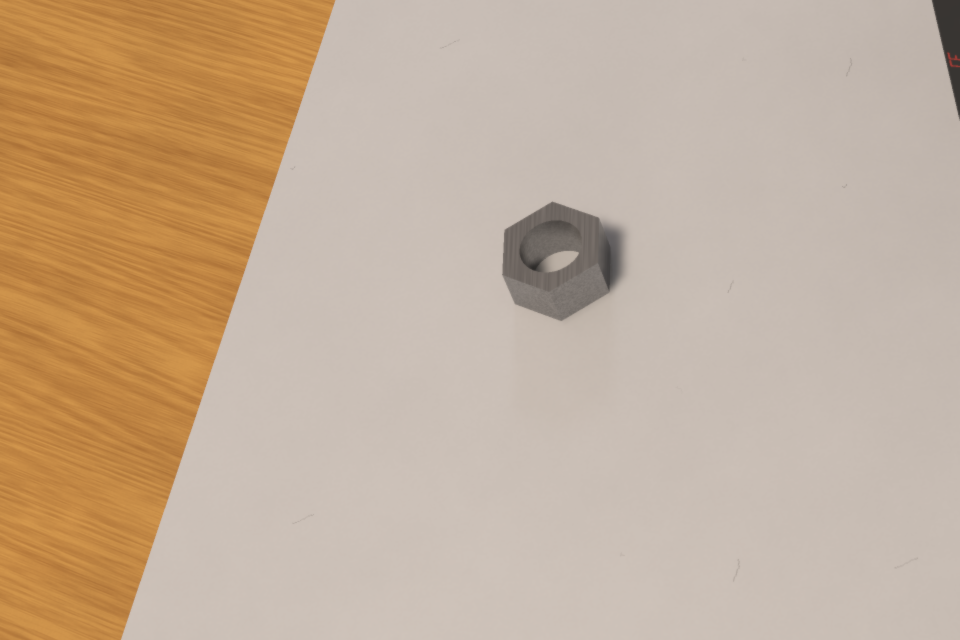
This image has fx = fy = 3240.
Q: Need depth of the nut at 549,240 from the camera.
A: 64.2 centimetres
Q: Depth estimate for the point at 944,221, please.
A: 62.5 centimetres
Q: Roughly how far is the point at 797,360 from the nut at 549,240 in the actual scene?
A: 5.9 centimetres
